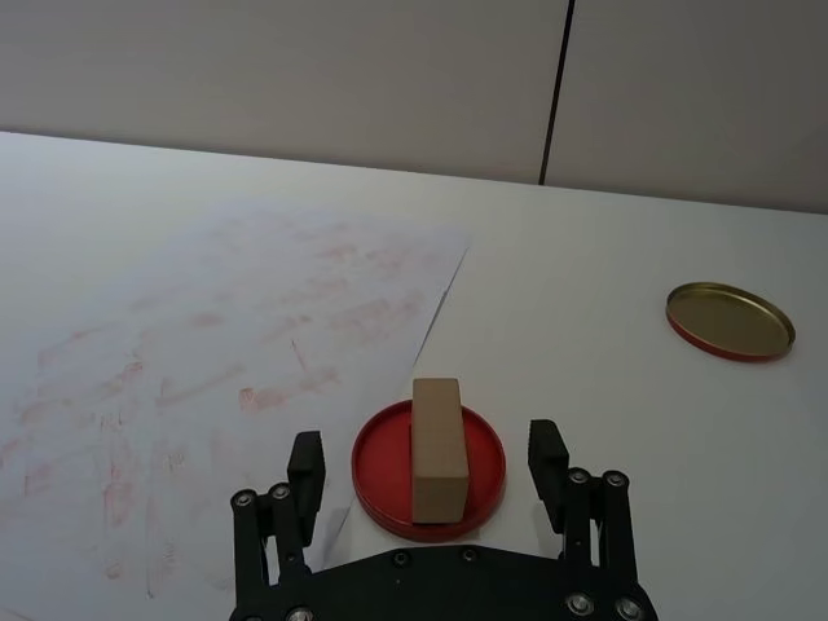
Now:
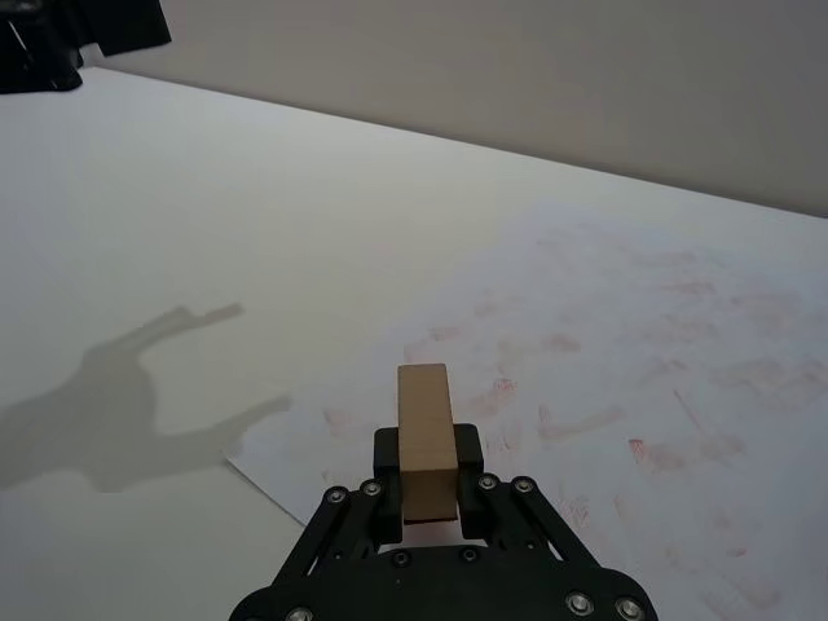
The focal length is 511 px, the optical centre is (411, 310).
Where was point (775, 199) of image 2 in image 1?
[427, 167]
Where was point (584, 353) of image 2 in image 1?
[221, 324]
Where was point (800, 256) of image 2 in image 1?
[432, 212]
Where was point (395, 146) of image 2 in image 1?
[85, 159]
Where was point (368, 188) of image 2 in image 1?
[42, 204]
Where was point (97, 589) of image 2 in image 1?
out of view
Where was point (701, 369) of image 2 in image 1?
[322, 318]
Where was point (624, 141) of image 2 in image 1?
[299, 131]
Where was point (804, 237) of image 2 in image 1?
[440, 195]
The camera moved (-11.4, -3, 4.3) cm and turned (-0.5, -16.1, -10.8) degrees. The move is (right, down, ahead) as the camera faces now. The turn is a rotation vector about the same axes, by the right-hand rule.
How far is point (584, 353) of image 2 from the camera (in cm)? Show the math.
Match in image 1: (221, 324)
Lens distortion: small
With the camera's turn undone = (221, 324) rotated by (0.5, 16.1, 10.8) degrees = (373, 298)
Shift in x = 373 - 584 = -211 px
Pixels from centre = 373 - 411 = -38 px
Depth = (focal length * move right - pixels from centre * move ahead) / shift = (511 * (-11.4) - (-38) * 4.3) / (-211) = (-5825.4 - (-163.4)) / (-211) = -5662 / (-211) = 26.8 cm
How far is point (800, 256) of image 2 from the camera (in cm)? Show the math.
Match in image 1: (432, 212)
Lens distortion: small
With the camera's turn undone = (432, 212) rotated by (0.5, 16.1, 10.8) degrees = (601, 222)
Shift in x = 601 - 800 = -199 px
Pixels from centre = 601 - 411 = 190 px
Depth = (focal length * move right - pixels from centre * move ahead) / shift = (511 * (-11.4) - 190 * 4.3) / (-199) = (-5825.4 - 817) / (-199) = -6642.4 / (-199) = 33.4 cm
